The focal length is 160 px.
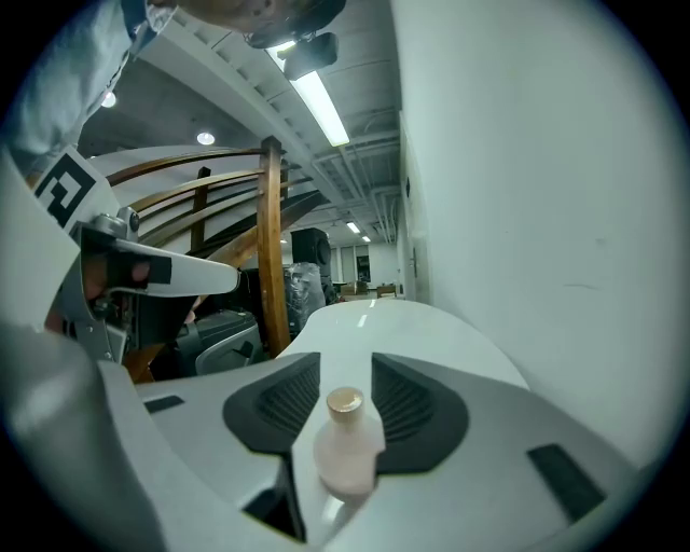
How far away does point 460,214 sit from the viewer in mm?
440

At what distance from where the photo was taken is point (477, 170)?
0.969 ft

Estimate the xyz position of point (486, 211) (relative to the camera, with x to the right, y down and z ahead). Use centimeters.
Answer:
(33.7, -14.9, 30.4)

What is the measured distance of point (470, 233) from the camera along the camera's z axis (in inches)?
15.92

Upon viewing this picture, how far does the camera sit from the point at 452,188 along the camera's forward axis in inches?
17.97

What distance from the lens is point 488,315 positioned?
0.343m

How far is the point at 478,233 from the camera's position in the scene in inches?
14.30

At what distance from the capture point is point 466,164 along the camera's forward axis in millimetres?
332

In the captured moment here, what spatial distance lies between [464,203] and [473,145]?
0.175 meters

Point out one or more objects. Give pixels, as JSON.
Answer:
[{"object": "small container", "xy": [347, 447]}, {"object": "flat tan cap", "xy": [345, 402]}]

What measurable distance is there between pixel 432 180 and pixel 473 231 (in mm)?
378

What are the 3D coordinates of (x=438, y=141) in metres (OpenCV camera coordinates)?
(0.332, -0.478, 0.445)

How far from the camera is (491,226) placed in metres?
0.300
